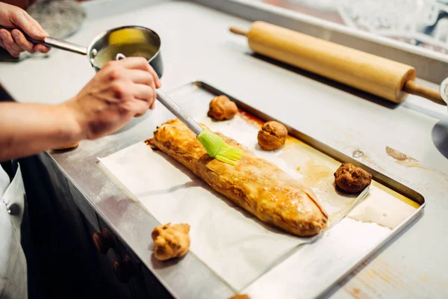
Next: the rolling pin at 337,63 or the golden baked pastry at 247,182, which is closer to the camera? Reply in plain English.

The golden baked pastry is closer.

What distance separates the small dough piece at 352,178 from the camera? Reply in plain English.

The camera is 71.8 centimeters from the small dough piece at 352,178.

Looking at this photo, what's the depth of the pastry brush? Reply in plain English.

76.1 centimeters or so.

For this image, determine the depth of the point at 278,229. Reply in plain English.

Looks like 69.6 centimeters.

How far would I have to move to get from the pastry brush at 198,131 to the small dough piece at 352,178 in a straight line? Reply in plain English.

Estimated: 23.0 centimeters.

Which is nearer to the camera, would you say: the point at 350,135 or the dough ball at 170,241? Reply in plain English.

Looks like the dough ball at 170,241.

Any idea how far the point at 412,60 is from the golden baked pastry at 247,182? Reply in plain English.

Close to 47.3 centimeters.

